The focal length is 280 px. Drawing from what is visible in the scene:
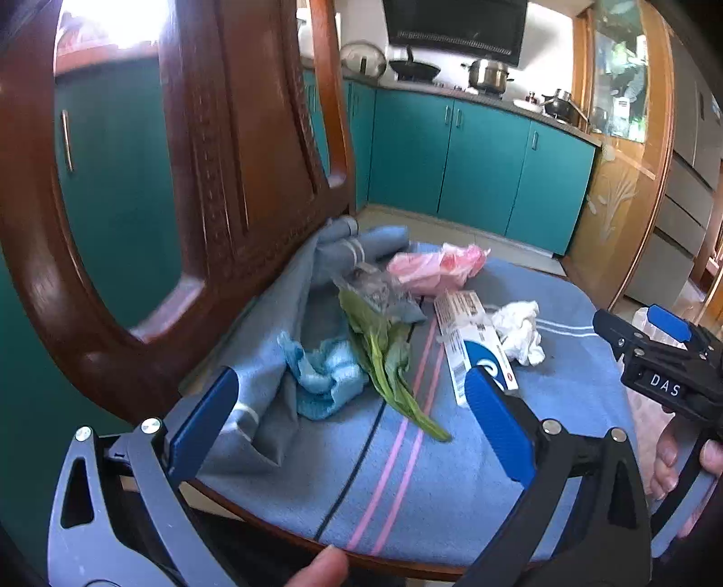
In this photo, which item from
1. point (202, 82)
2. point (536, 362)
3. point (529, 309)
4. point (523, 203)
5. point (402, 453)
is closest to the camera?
point (202, 82)

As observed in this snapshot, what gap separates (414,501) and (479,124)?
59.96 inches

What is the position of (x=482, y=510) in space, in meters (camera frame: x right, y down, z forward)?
(0.088, 0.146, 0.124)

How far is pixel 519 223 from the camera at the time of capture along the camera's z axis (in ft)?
4.36

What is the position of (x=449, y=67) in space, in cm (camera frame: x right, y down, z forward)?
(65.7, -147.8, 130.0)

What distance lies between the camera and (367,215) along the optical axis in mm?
1541

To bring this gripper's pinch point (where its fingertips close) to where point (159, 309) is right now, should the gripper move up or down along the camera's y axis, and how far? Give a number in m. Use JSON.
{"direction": "up", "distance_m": 0.023}

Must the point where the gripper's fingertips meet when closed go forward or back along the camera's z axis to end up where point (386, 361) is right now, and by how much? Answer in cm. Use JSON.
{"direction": "forward", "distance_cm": 6.5}

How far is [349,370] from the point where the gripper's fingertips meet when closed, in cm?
7.1

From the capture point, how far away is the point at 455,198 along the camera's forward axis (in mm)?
1407

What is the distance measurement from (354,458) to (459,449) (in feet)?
0.25

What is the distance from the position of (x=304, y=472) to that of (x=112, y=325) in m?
0.14

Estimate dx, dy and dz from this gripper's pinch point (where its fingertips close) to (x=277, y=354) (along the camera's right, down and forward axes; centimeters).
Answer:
(-4.8, 0.8, 4.7)

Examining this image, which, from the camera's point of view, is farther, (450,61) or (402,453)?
(450,61)

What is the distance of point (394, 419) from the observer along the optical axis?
192 mm

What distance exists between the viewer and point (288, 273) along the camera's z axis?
0.743 ft

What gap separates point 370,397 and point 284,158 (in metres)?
0.22

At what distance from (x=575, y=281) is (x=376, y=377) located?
151.1cm

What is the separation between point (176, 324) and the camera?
14.0 cm

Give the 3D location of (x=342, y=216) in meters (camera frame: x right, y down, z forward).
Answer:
(-0.011, -0.103, 0.376)

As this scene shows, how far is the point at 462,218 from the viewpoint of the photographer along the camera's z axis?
4.772ft

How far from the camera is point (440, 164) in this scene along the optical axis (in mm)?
1325

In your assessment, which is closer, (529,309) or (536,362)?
(536,362)

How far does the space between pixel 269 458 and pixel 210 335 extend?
0.09 metres

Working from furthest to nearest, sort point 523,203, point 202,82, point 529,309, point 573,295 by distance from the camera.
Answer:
point 523,203
point 573,295
point 529,309
point 202,82

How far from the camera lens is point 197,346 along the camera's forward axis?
0.508ft

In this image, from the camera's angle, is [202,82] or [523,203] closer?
[202,82]
